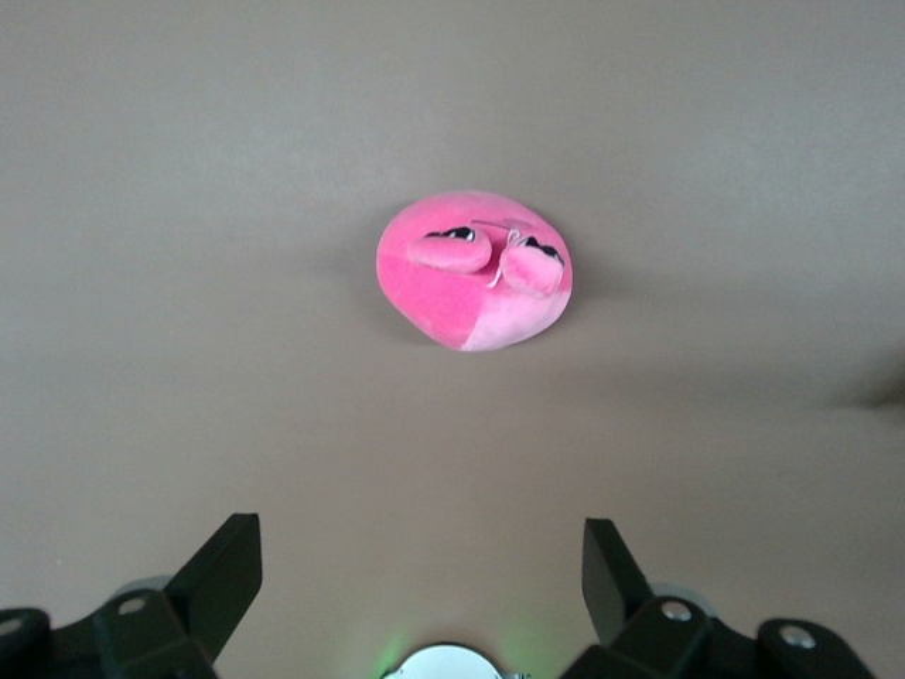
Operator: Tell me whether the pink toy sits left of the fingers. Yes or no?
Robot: no
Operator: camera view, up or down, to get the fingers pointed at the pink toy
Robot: up
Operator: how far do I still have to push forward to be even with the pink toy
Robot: 256 millimetres
